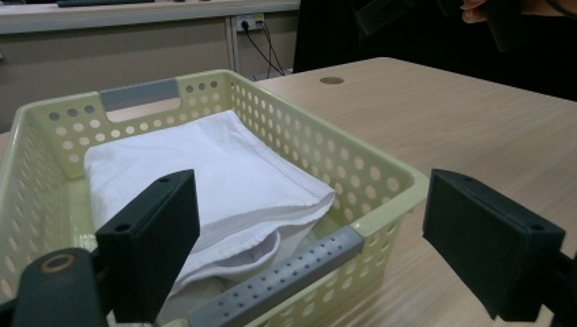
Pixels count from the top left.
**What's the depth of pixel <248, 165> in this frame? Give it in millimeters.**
around 271 millimeters

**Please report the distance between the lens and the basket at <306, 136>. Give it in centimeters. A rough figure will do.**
around 26 centimeters

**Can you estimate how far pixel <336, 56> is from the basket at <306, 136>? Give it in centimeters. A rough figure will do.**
around 147 centimeters

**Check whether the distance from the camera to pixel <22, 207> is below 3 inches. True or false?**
false

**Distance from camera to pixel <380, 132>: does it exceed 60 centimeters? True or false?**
false

